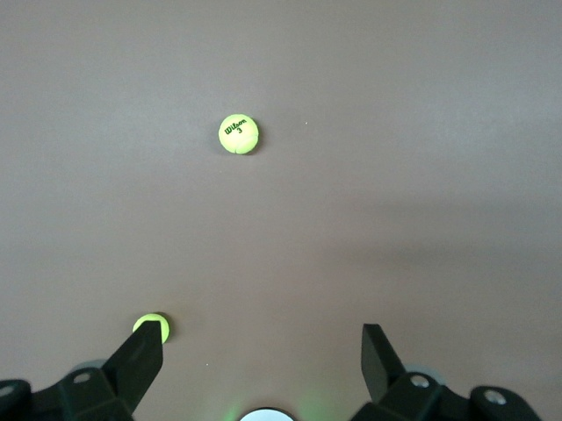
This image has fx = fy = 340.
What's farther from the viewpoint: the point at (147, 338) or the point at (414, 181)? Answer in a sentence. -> The point at (414, 181) is deeper.
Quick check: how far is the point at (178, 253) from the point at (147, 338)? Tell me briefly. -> About 21.9 inches, straight-line.
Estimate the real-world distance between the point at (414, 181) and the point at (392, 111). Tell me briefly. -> 5.3 inches
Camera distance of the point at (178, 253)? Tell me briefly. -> Roughly 26.5 inches from the viewpoint.
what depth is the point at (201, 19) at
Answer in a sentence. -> That's 23.7 inches.
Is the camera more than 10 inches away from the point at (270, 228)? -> yes
